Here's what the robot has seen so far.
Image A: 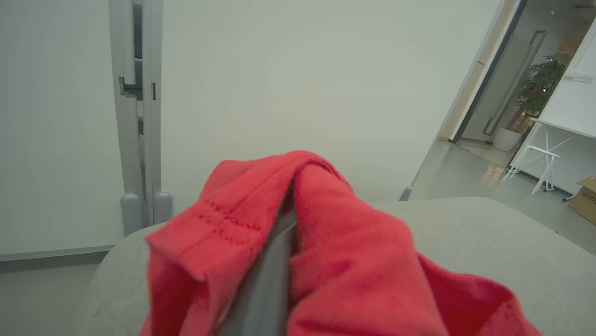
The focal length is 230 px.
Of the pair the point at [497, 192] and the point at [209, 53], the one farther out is the point at [497, 192].
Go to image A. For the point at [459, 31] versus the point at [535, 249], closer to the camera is the point at [535, 249].
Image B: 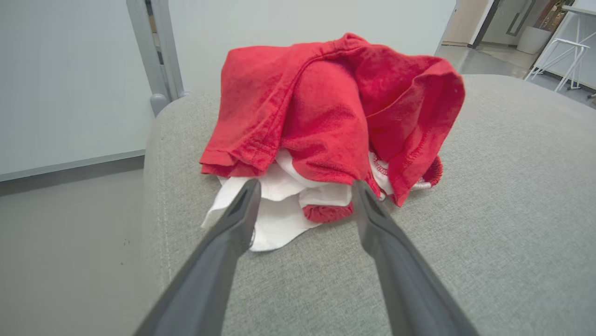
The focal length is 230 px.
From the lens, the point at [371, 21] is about 0.718 meters away.
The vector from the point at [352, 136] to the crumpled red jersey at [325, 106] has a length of 0.027 meters.
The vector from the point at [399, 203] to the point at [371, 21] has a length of 0.730 meters.
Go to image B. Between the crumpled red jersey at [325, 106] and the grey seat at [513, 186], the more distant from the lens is the grey seat.
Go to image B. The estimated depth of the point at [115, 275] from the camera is 0.465 meters.
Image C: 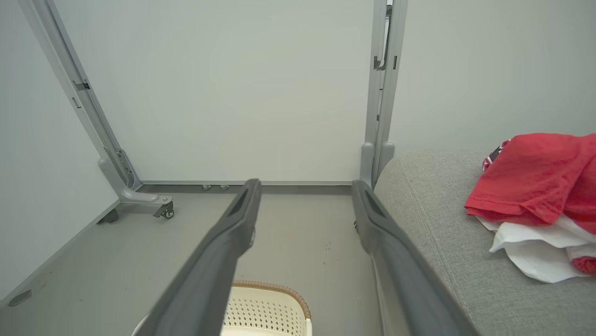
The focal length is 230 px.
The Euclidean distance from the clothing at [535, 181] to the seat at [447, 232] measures 0.112 meters.
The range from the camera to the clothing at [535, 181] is 0.238 meters.
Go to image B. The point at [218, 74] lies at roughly 0.627 meters from the camera.
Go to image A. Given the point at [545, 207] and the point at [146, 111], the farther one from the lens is the point at [545, 207].
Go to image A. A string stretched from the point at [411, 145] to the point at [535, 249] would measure 0.482 meters.
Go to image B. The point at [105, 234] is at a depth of 0.528 meters.
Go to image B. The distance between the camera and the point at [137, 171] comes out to 0.688 meters.
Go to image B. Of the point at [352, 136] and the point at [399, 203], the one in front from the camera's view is the point at [352, 136].
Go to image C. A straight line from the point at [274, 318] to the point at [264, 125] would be 0.564 meters long.
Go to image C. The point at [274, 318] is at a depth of 0.482 meters.
